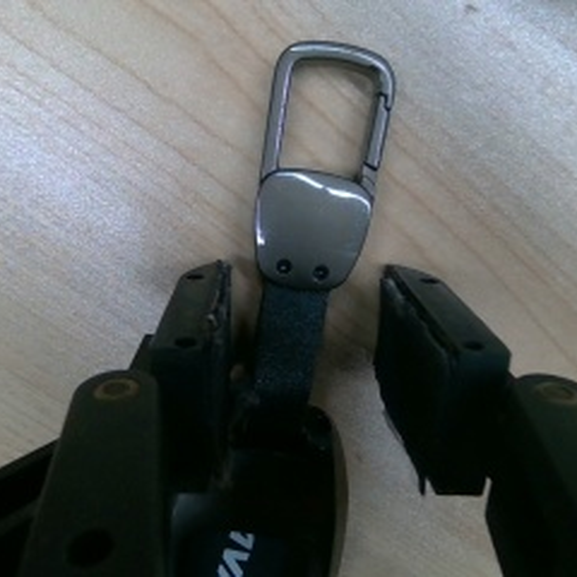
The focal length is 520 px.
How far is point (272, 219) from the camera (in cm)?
8.3
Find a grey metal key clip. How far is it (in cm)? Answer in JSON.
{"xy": [311, 219], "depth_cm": 8.3}
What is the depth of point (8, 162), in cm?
9.9
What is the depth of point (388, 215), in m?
0.103
